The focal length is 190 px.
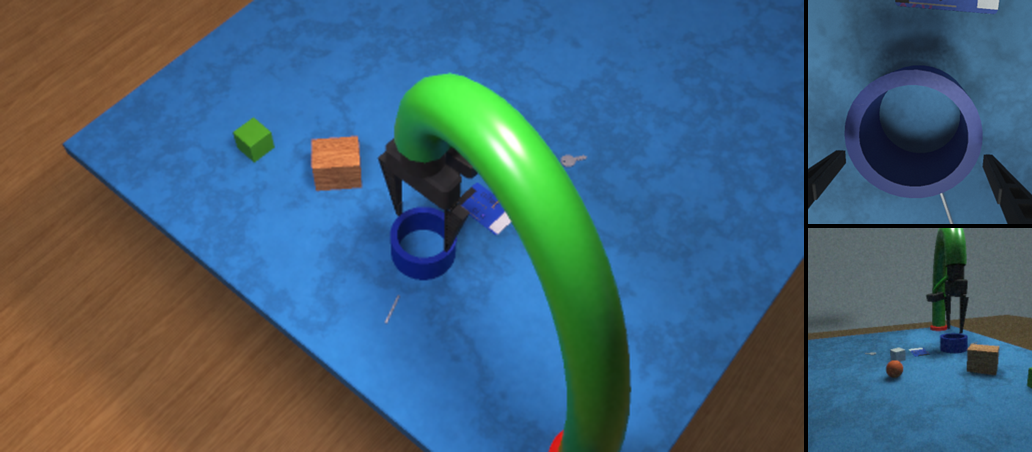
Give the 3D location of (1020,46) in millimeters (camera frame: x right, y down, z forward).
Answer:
(89, -58, 152)

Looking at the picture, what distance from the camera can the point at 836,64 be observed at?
0.17 metres

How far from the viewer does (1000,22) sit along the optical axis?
148 mm

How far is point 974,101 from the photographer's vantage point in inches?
6.75

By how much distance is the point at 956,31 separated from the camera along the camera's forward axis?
0.15m

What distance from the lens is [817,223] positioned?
22.8 centimetres

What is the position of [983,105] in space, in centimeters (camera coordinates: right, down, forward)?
(6.0, -0.6, 17.2)

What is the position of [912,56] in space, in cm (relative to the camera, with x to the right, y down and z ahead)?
(-0.6, -5.0, 16.4)

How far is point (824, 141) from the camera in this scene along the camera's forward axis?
19.7 cm

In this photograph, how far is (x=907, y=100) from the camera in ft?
0.58

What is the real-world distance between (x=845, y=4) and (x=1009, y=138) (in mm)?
190

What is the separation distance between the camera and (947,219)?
214 mm

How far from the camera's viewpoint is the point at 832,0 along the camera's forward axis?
0.512 feet
